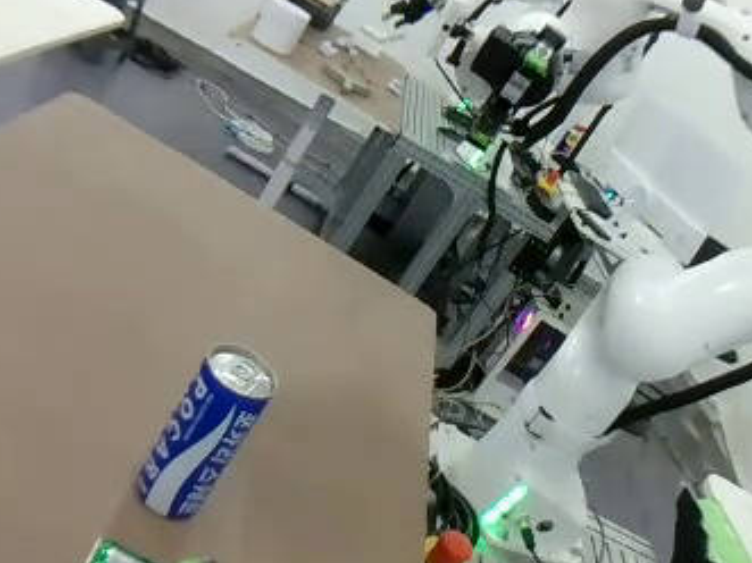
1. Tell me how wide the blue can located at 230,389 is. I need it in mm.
48 mm
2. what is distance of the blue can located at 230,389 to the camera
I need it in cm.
51.6 cm
